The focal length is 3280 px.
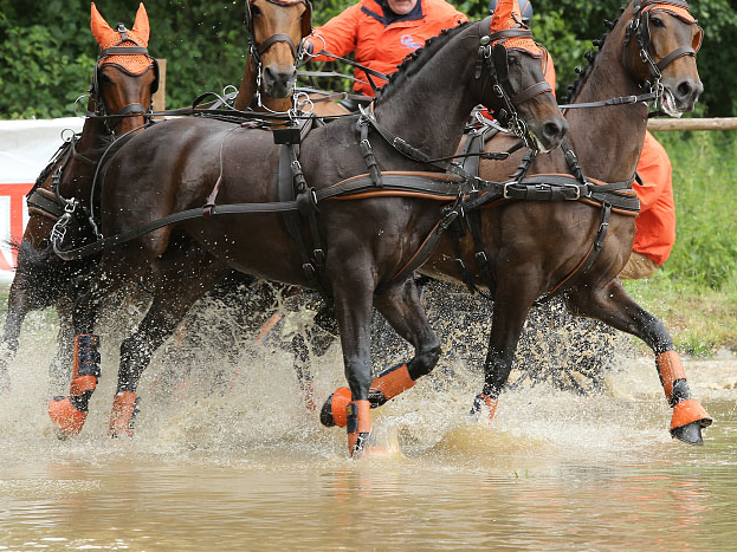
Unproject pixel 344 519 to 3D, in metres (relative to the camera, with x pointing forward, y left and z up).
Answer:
(11.62, 0.08, -0.86)

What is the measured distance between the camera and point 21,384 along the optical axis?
18.2 m

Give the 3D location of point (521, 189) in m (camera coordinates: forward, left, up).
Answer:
(14.96, -0.70, 0.39)

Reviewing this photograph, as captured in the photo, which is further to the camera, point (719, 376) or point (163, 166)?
point (719, 376)

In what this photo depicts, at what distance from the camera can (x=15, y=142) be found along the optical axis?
22426 mm

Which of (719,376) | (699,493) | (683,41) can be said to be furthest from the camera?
(719,376)

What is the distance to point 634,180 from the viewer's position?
16.2 m

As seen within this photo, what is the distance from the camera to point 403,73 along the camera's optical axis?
1475 cm

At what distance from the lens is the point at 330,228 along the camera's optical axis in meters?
14.6

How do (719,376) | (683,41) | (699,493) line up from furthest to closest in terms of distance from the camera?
(719,376), (683,41), (699,493)

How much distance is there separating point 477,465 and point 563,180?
156 cm

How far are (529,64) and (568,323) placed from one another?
437cm

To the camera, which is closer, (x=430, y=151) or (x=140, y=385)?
(x=430, y=151)

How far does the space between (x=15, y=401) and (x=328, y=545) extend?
7074mm

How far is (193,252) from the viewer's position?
660 inches

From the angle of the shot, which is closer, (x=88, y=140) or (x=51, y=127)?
(x=88, y=140)

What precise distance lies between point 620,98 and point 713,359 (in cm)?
604

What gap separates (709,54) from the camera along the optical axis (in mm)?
36864

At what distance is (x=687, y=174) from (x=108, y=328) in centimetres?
1089

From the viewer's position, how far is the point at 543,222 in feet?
49.5

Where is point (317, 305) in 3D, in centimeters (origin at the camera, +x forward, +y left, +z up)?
(1705, 26, -15)

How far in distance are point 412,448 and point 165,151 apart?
2065 millimetres

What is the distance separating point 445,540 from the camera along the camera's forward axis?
1082 cm
